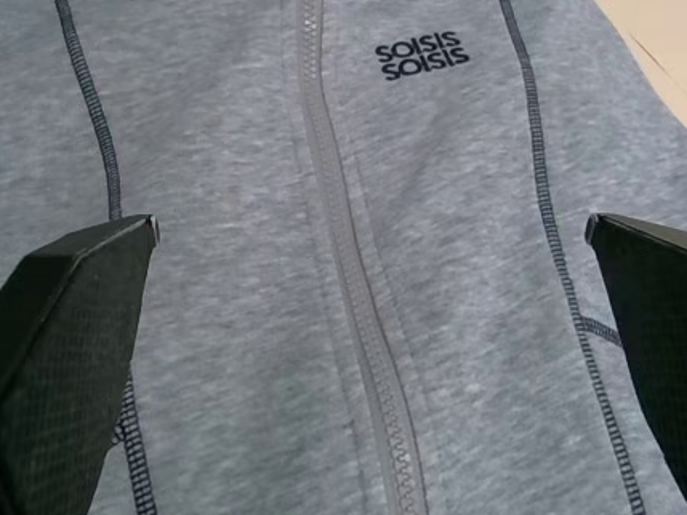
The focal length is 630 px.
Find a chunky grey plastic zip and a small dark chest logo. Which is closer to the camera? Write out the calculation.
Chunky grey plastic zip: at (394, 432), depth: about 20.0 cm
Small dark chest logo: at (423, 53), depth: about 29.6 cm
Depths: 20.0 < 29.6
Closer to the camera: chunky grey plastic zip
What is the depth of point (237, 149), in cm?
25.5
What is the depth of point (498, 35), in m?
0.305
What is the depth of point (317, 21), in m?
0.294
